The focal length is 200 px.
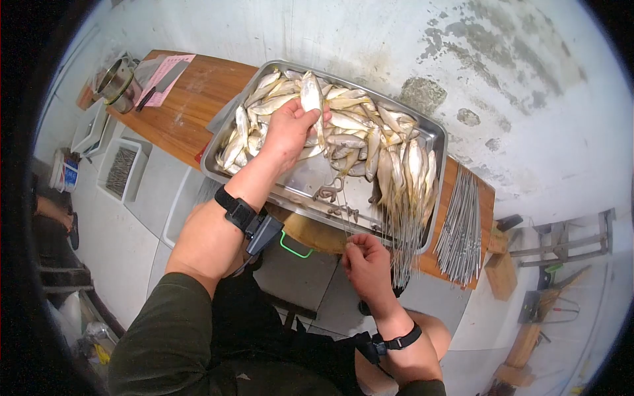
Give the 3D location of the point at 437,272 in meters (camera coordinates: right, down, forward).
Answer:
(0.315, 0.233, 0.563)

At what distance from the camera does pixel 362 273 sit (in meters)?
0.29

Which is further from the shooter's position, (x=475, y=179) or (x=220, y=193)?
(x=475, y=179)

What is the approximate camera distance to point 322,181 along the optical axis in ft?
1.59

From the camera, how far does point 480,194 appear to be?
0.66m

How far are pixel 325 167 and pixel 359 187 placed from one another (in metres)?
0.10

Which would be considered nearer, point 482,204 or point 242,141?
point 242,141

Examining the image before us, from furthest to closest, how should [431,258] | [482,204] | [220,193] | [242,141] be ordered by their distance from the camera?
[482,204] > [431,258] > [242,141] > [220,193]

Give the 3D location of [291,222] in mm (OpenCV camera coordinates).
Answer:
(-109, 53, 455)

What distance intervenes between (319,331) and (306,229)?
0.54 meters

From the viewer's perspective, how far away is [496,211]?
1.33 m

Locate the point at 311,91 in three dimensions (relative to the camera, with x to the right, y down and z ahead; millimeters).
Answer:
(-47, -183, 309)

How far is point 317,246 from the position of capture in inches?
17.94

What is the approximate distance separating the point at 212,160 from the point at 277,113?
0.827ft

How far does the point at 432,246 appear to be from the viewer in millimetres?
576

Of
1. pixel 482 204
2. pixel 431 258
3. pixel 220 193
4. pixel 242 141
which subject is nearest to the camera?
pixel 220 193

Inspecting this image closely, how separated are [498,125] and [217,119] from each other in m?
0.85

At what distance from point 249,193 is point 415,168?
36.4cm

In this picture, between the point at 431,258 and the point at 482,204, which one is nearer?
the point at 431,258

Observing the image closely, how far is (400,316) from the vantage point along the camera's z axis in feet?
0.91

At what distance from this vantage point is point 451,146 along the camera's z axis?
2.068 feet

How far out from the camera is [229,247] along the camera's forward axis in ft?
0.81

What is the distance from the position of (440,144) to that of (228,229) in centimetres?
57.7
